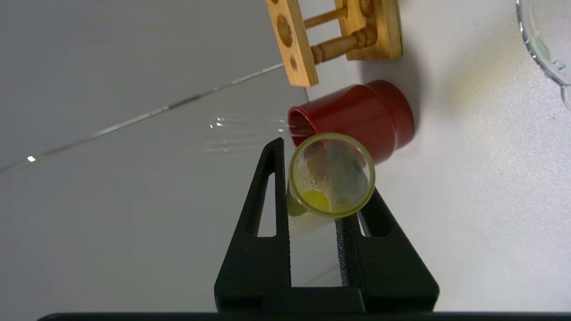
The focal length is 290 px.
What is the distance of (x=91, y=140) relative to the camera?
36.1 cm

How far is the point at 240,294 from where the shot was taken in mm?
67

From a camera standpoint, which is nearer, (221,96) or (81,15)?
(81,15)

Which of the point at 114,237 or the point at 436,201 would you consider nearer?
the point at 436,201

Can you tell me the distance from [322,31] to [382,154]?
172mm

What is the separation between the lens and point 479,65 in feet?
0.58

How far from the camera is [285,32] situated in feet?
0.71

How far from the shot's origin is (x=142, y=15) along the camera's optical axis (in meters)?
0.34

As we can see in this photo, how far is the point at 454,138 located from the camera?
218mm

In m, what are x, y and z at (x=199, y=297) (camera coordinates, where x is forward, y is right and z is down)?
(0.494, -0.144, 0.241)

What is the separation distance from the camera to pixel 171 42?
36.1 cm

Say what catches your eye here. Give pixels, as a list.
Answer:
- tube [332,174]

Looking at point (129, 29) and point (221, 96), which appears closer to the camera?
point (129, 29)

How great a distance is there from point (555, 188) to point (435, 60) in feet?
0.35

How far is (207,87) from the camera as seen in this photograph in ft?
1.30

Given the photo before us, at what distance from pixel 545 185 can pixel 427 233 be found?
150mm

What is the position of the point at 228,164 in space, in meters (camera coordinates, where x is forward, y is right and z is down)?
(0.441, -0.083, 0.010)

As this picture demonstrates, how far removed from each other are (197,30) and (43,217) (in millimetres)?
314
